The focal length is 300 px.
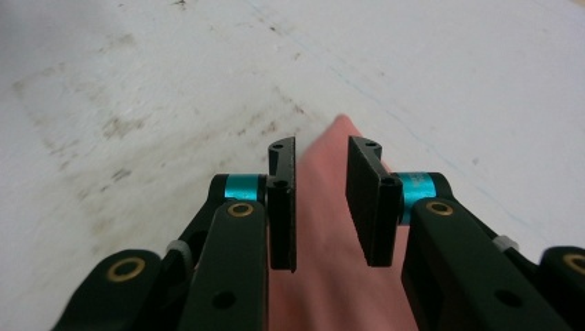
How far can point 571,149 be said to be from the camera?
0.545 ft

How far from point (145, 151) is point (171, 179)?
0.02m

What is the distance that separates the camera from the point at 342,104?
17.9 cm

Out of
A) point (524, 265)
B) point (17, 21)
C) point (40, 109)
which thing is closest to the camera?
point (524, 265)

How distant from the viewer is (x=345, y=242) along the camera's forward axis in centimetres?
13.7

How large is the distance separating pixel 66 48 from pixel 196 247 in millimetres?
203

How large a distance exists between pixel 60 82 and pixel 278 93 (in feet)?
0.44

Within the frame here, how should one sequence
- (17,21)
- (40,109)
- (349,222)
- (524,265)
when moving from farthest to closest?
(17,21), (40,109), (349,222), (524,265)

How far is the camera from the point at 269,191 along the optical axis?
0.08m

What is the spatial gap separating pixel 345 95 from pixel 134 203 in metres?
0.13

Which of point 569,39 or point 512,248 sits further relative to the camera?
point 569,39

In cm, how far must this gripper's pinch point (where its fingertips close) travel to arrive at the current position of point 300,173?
4.3

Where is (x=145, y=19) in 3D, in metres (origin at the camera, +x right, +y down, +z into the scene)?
(-0.105, -0.104, 0.213)

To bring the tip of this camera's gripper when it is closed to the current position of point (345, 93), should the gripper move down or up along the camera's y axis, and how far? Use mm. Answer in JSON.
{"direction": "up", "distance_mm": 50}

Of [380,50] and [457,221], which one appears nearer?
[457,221]

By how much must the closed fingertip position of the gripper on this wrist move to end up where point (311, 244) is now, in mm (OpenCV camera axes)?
(0, 30, 24)

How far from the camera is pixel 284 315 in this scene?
123 mm

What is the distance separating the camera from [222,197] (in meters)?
0.08

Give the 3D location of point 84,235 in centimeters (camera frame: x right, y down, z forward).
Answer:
(-9.6, 3.2, 13.7)

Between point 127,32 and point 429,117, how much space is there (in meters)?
0.21

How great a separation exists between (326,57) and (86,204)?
16.1cm

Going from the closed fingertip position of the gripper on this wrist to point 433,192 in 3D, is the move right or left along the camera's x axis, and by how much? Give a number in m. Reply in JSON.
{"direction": "right", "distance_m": 0.030}

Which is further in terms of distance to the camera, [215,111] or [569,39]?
[569,39]

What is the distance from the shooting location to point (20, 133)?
164 millimetres

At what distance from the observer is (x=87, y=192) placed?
148 millimetres

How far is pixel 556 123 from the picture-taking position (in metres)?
0.17

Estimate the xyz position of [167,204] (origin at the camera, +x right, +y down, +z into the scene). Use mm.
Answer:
(-60, 19, 145)
